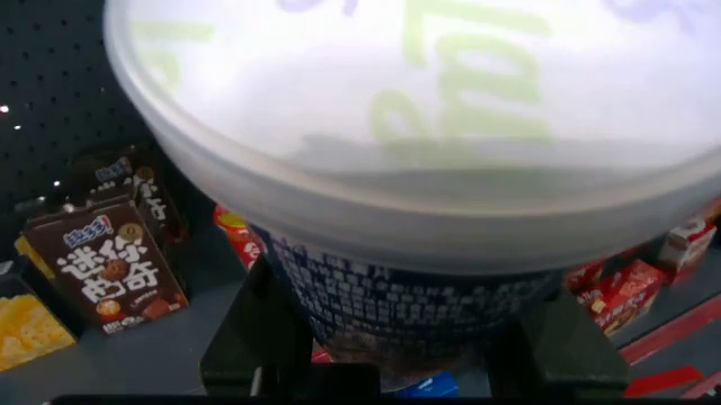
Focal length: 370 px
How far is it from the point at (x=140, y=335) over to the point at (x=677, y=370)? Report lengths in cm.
around 138.7 centimetres
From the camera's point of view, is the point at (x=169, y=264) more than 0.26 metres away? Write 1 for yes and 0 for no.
1
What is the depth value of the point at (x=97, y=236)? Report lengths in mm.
around 335 millimetres
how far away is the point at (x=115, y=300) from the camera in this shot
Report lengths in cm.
around 37.5 centimetres
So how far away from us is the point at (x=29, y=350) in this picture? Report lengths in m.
around 0.376 metres
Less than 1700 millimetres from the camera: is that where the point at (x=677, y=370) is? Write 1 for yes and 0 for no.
1
